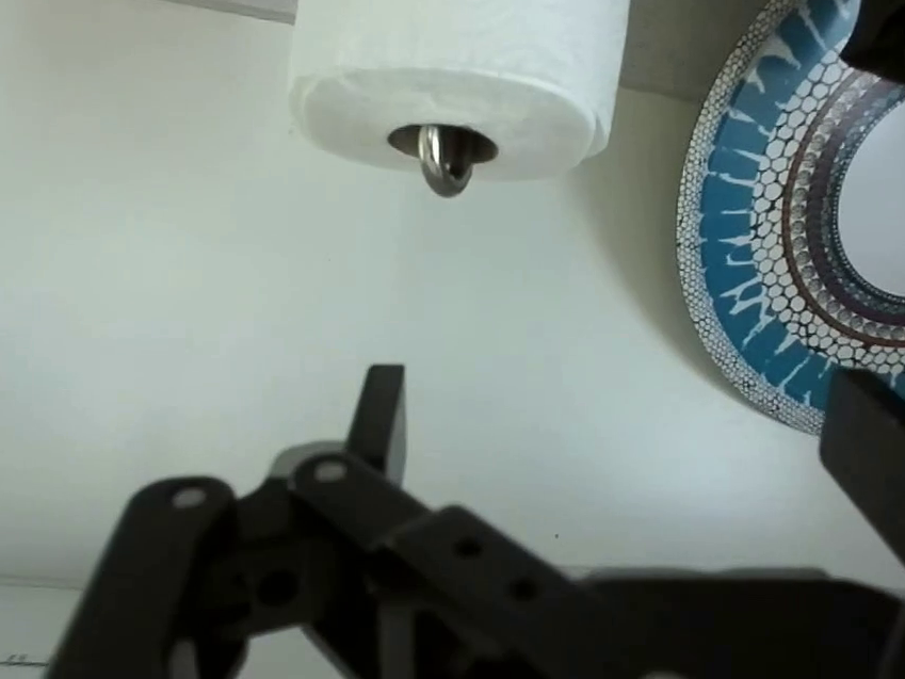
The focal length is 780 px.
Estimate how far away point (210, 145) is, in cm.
58.7
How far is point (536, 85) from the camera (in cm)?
25.2
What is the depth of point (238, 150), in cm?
58.9
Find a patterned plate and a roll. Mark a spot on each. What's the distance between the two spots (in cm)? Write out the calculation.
Patterned plate: at (821, 296), depth ≈ 61.0 cm
Roll: at (465, 3), depth ≈ 24.9 cm
Gap across the image ≈ 29.3 cm
Depth gap = 61.0 - 24.9 = 36.1 cm
Distance = √(gap across the image² + depth gap²) = √(29.3² + 36.1²) = 46.5 cm
